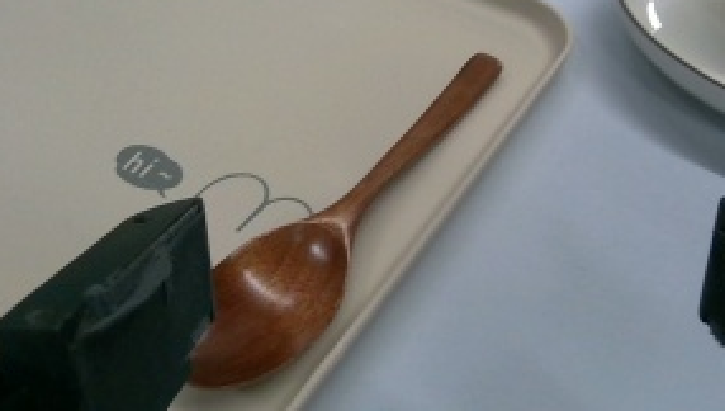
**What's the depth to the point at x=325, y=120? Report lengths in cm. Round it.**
approximately 24 cm

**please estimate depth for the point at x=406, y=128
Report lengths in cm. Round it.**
approximately 23 cm

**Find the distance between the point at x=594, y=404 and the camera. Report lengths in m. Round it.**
approximately 0.17 m

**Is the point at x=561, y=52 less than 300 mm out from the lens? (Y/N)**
Y

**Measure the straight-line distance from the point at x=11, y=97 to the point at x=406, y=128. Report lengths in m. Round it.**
approximately 0.18 m

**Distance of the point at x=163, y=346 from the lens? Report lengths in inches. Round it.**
approximately 3 in

